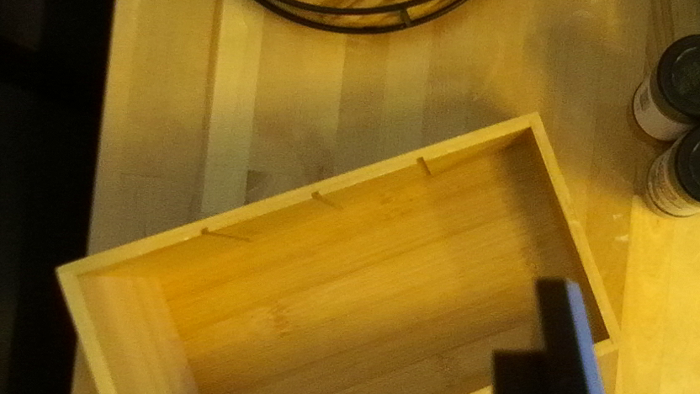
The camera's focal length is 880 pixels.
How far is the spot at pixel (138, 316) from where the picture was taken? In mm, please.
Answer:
~528mm.
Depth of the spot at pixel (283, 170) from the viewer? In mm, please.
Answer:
~597mm.
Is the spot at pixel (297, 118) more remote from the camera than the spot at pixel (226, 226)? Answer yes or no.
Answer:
Yes.
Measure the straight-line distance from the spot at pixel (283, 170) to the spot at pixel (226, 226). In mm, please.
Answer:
~113mm.
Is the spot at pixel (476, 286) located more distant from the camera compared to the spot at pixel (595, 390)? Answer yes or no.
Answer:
Yes.
